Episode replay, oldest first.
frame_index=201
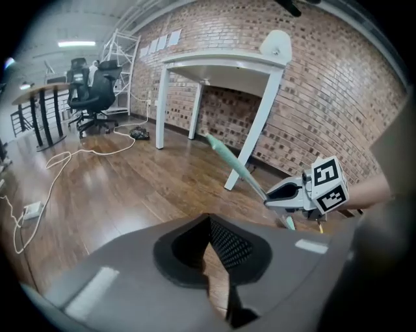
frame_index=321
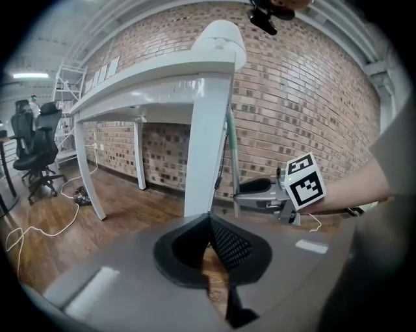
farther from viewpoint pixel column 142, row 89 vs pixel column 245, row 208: Pixel column 245, row 208
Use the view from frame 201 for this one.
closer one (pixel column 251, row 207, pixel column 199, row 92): Pixel column 251, row 207
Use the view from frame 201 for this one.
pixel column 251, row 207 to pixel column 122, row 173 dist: 0.844 m
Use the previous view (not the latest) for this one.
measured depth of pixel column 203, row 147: 1.135 m
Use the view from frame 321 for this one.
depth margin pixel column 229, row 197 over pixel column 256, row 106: 0.242 m
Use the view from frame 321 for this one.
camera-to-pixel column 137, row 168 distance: 0.841 m
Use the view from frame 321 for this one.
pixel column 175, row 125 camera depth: 0.734 m
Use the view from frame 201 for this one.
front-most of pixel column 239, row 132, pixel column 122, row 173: Pixel column 122, row 173
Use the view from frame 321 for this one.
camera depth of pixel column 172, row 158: 0.822 m
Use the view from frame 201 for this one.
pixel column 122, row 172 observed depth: 0.516 m
